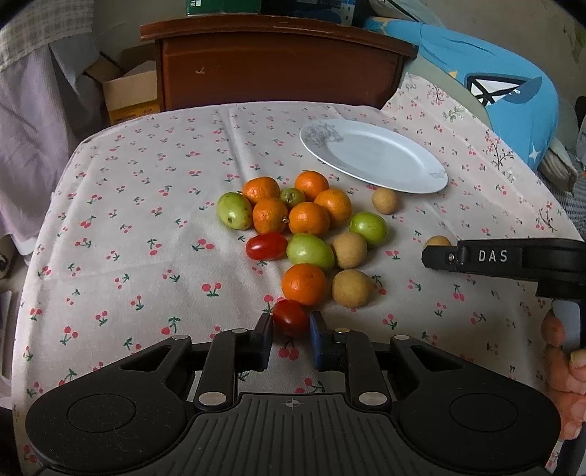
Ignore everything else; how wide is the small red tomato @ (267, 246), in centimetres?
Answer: 2 centimetres
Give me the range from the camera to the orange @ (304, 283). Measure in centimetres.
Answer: 17 centimetres
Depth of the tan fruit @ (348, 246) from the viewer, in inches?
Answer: 8 inches
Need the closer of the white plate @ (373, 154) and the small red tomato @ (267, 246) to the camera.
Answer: the small red tomato
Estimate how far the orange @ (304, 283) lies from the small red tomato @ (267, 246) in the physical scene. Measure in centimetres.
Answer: 4 centimetres
